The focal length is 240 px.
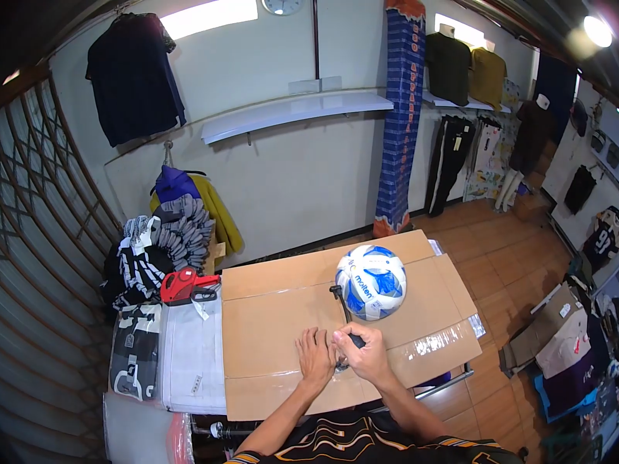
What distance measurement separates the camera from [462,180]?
2.213 meters

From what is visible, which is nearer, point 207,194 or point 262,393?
point 262,393

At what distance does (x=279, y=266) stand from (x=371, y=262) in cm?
32.8

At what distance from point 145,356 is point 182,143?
128.9 centimetres

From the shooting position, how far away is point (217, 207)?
144.8cm

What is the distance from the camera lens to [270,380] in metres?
0.531

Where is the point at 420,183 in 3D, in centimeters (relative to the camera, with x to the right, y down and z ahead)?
(104.3, -46.3, 204.0)

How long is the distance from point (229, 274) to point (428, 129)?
1965 mm

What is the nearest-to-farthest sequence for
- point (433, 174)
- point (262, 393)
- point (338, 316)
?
point (262, 393)
point (338, 316)
point (433, 174)

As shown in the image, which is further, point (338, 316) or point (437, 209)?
point (437, 209)

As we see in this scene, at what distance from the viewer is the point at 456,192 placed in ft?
7.391

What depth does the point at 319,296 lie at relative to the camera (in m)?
0.697

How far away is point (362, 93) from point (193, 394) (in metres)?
1.906

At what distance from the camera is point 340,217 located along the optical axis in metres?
1.960

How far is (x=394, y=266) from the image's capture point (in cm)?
59.8

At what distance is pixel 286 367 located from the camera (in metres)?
0.556

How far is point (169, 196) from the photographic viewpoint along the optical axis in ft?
3.752

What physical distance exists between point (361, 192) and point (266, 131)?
90.2cm

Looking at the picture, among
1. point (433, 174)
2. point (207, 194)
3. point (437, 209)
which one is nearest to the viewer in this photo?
point (207, 194)

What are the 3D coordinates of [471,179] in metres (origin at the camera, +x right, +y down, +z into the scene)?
(1.845, -0.609, 2.201)

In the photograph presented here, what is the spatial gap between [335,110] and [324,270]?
1265 millimetres

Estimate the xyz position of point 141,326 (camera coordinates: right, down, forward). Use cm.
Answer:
(-59.9, 33.2, 64.2)

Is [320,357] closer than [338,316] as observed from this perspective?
Yes
